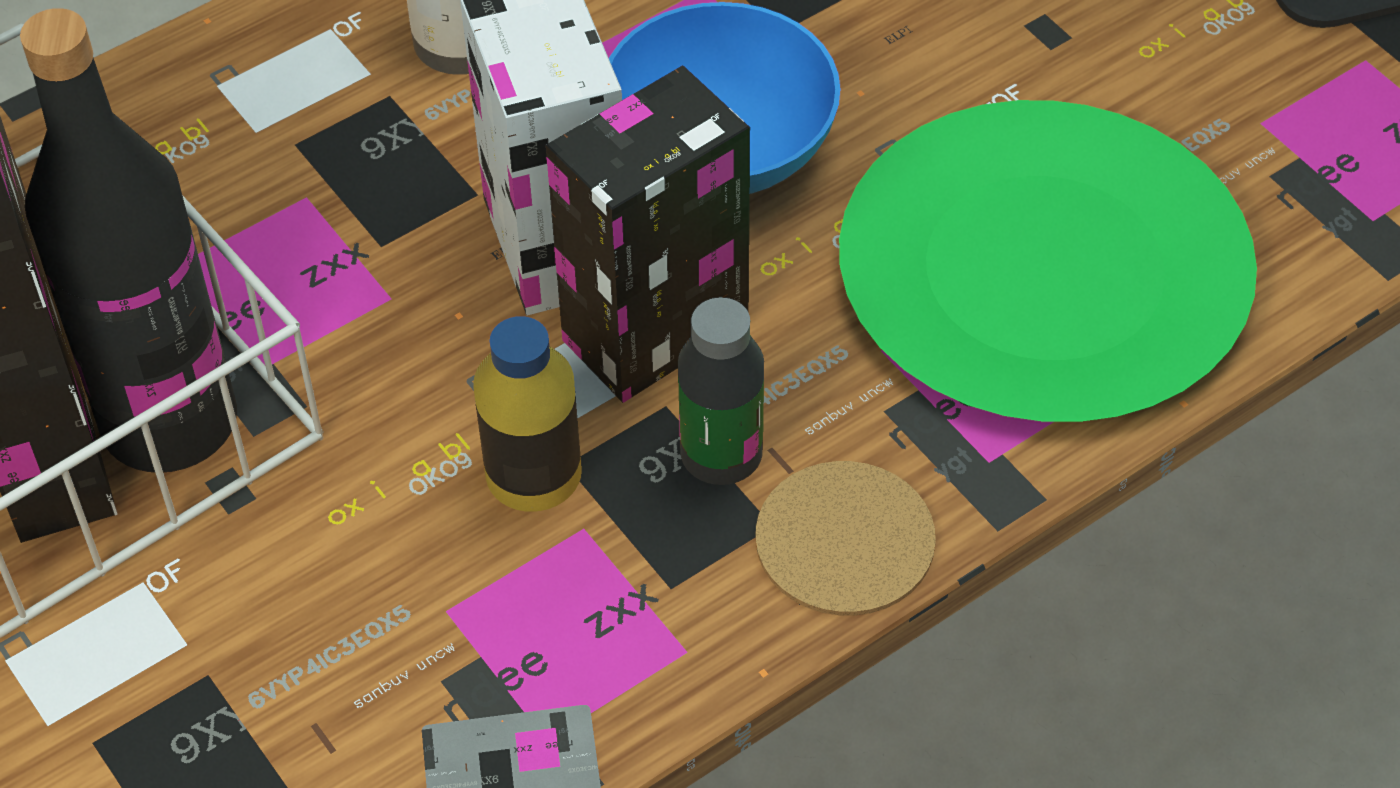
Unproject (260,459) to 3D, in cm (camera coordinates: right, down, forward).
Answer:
(-24.0, 3.6, 141.1)

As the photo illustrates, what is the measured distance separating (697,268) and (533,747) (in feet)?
0.89

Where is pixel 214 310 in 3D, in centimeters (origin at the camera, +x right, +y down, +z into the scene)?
(-27.5, -4.7, 146.5)

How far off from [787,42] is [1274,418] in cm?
107.1

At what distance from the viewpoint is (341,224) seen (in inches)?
59.44

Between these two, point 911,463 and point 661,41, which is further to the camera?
point 661,41

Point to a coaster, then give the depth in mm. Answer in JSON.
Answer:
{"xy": [845, 538], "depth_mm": 1372}

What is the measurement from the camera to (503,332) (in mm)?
1313

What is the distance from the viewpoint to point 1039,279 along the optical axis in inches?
58.08

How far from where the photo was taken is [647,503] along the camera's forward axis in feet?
4.57

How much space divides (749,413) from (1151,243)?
0.944 ft

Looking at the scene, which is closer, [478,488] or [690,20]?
[478,488]

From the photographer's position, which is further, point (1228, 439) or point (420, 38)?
point (1228, 439)

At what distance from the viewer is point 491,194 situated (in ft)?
4.85

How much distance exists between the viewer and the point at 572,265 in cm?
138.3

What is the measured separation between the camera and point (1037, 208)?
1.51m

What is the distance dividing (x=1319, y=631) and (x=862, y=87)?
0.97 meters

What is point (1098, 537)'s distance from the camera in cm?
238.5
